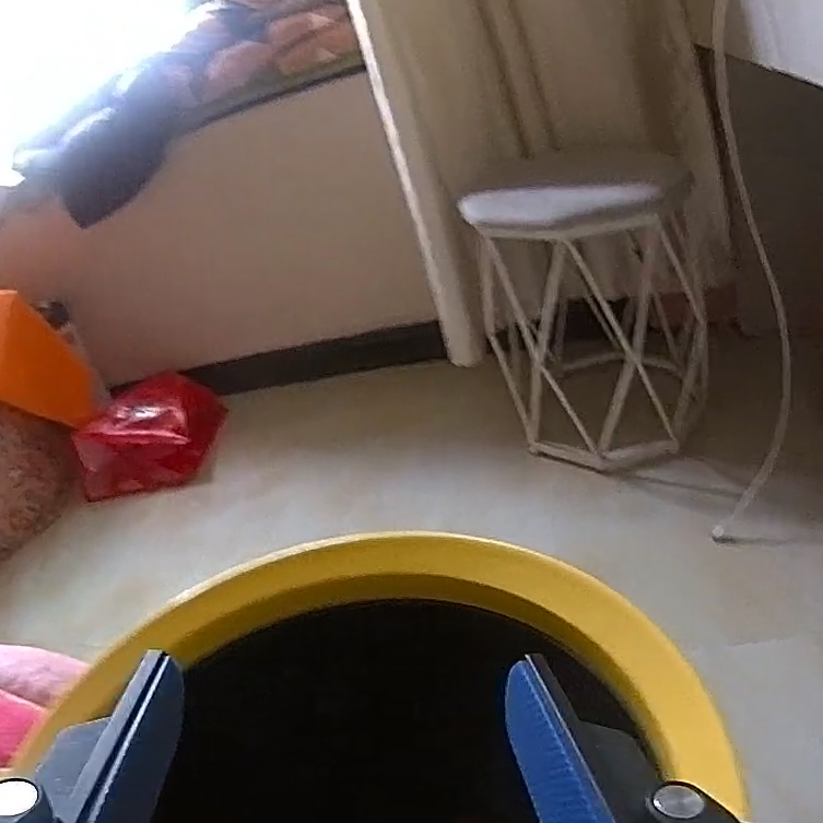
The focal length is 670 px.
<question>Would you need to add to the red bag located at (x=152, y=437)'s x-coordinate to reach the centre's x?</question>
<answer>yes</answer>
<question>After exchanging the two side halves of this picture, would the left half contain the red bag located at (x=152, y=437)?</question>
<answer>no</answer>
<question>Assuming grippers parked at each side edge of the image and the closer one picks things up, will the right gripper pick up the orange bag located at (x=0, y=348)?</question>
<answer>no</answer>
